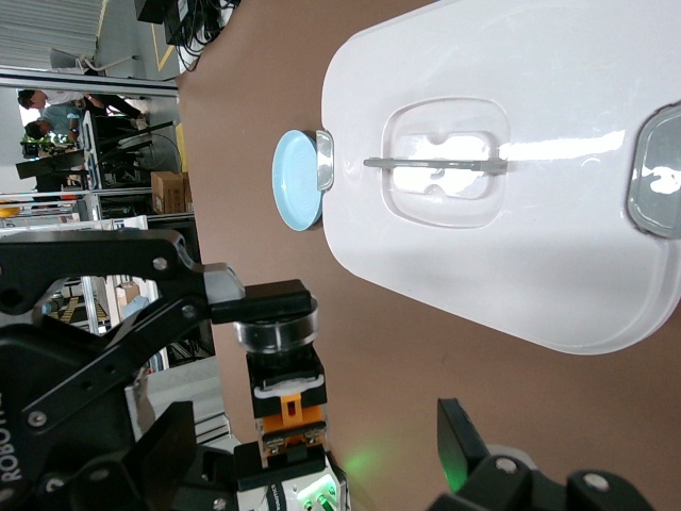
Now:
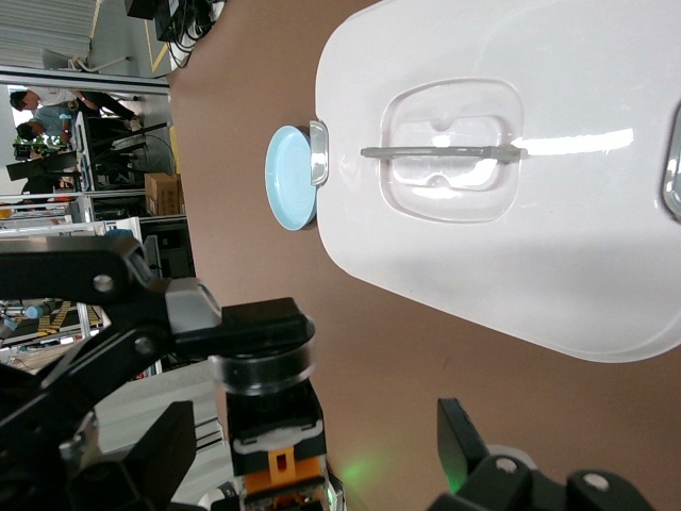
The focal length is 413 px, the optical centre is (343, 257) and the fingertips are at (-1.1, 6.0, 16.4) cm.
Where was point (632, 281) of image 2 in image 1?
[604, 281]
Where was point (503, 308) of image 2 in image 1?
[494, 306]
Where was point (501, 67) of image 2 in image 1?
[490, 89]
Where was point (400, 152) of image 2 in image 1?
[400, 164]
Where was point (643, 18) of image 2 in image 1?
[609, 53]
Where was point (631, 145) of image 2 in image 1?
[601, 163]
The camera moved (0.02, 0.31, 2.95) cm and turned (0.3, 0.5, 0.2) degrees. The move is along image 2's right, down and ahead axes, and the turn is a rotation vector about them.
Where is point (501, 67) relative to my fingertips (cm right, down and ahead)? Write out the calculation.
Match in image 1: (490, 89)
Lens distortion: small
Without the rotation = (490, 89) rotated by (-0.3, -0.5, -0.2) degrees = (485, 92)
Shift in y = 92 − 67 = 25 px
Pixels from centre = 92 − 257 = -165 px
Depth = (focal length × move down − pixels from centre × move ahead) / shift = (413 × 0.31 − (-165) × 2.95) / 25 = (128.03 − (-486.75)) / 25 = 614.78 / 25 = 24.6 cm
Right of the camera ≈ 9.6 cm
Down from the camera ≈ -11.4 cm
From the fingertips = (right, down, depth) − fingertips = (9.6, -11.4, 24.6) − (-1.1, 6.0, 16.4) = (10.7, -17.4, 8.2) cm
Would closing now pinch that exact spot? no
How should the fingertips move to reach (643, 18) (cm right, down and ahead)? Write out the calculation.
Match in image 1: (609, 53)
Lens distortion: small
Without the rotation = (609, 53) rotated by (-0.3, -0.5, -0.2) degrees = (603, 56)
Shift in x = 603 − 643 = -40 px
Pixels from centre = 603 − 343 = 260 px
Depth = (focal length × move right − pixels from centre × move ahead) / shift = (413 × 0.02 − 260 × 2.95) / (-40) = (8.26 − 767) / (-40) = -758.74 / (-40) = 19.0 cm
Right of the camera = (x − centre x) × depth / focal length = (643 − 343) × 19.0 / 413 = 13.8 cm
Down from the camera = (y − centre y) × depth / focal length = (18 − 257) × 19.0 / 413 = -11.0 cm
From the fingertips = (right, down, depth) − fingertips = (13.8, -11.0, 19.0) − (-1.1, 6.0, 16.4) = (14.9, -17.0, 2.6) cm
Would closing now pinch that exact spot? no
